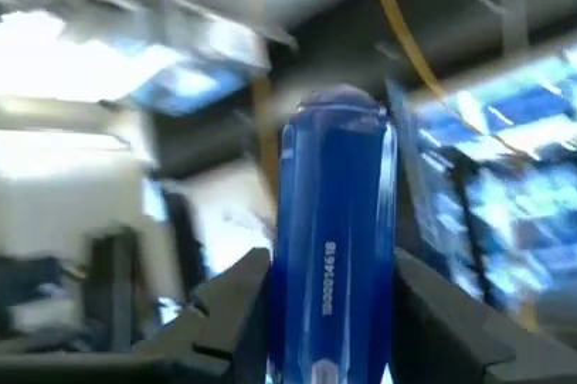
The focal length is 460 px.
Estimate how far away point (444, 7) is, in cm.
328.0
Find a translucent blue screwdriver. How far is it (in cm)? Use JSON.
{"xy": [333, 217], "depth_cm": 8.1}
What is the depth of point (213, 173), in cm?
432.5
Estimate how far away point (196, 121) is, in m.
4.461
